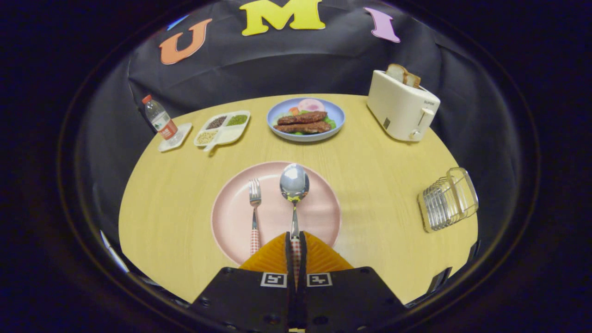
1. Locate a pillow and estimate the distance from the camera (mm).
I don't see any pillow in this image.
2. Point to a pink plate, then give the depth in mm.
(319, 208), 229 millimeters
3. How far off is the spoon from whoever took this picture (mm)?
175 millimeters
